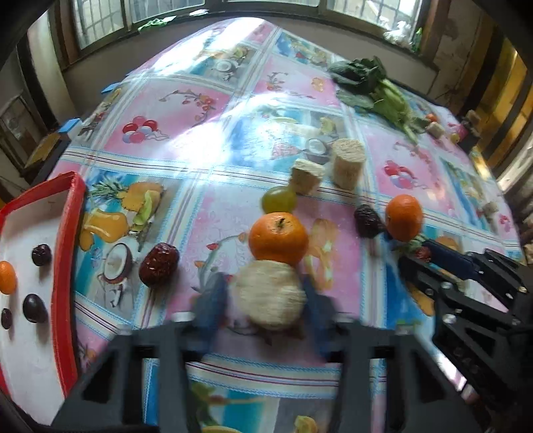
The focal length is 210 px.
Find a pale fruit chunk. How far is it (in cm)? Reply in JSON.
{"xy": [269, 293], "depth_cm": 9.7}
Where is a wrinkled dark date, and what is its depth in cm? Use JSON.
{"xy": [160, 263], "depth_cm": 11.2}
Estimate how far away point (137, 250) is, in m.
0.132
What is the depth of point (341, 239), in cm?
14.4
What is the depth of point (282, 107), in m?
0.225
